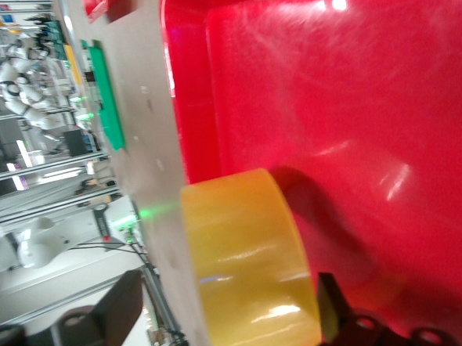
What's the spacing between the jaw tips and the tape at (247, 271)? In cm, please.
4.1
